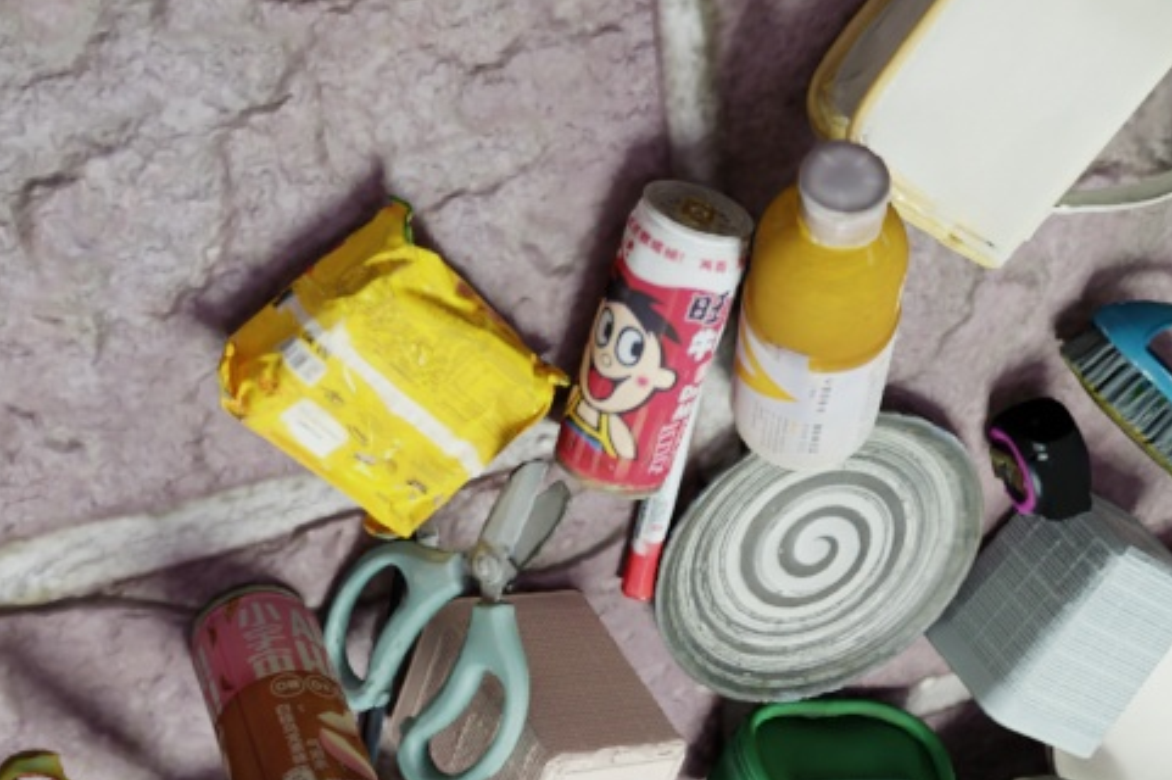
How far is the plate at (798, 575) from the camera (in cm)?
111.2
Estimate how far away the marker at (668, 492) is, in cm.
104.1
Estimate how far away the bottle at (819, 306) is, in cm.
94.9
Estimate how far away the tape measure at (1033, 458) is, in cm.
110.8
